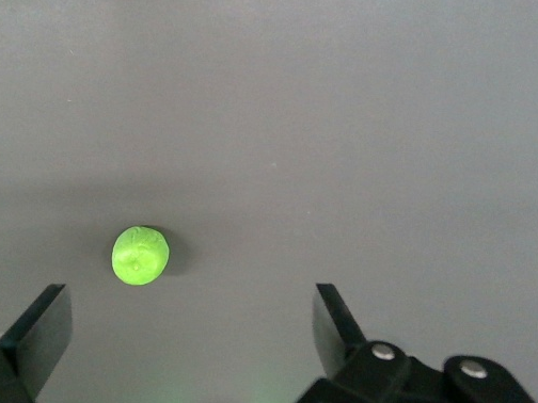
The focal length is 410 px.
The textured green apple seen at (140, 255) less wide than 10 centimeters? Yes.
